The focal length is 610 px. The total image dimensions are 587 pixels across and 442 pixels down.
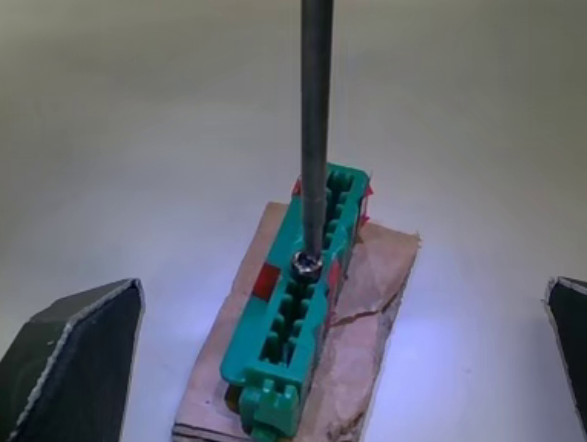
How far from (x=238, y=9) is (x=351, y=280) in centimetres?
10.4

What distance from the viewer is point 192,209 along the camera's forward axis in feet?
0.398

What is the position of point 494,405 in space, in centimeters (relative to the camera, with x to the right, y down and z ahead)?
(3.1, 2.9, 9.2)

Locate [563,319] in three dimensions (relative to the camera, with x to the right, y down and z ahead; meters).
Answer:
(0.044, 0.016, 0.097)

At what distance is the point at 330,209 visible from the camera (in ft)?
0.345

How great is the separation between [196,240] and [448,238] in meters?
0.048

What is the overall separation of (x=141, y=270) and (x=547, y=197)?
0.270 feet

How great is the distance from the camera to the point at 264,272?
97mm

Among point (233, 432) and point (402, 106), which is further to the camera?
point (402, 106)

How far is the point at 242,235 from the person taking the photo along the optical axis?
118 mm

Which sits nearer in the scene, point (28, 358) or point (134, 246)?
point (28, 358)

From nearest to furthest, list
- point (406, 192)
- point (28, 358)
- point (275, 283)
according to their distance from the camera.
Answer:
point (28, 358), point (275, 283), point (406, 192)

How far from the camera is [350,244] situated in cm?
10.4

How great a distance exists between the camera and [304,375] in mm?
81

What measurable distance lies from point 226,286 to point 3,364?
0.043 metres

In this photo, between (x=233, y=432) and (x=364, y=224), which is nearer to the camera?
(x=233, y=432)

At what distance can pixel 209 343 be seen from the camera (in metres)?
0.098

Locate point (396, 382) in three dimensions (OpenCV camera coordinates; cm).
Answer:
(1.7, 2.6, 9.6)

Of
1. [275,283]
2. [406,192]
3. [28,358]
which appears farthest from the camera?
[406,192]

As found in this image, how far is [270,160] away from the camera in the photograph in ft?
0.434

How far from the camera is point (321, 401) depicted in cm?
9.1

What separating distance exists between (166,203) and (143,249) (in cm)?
1.3
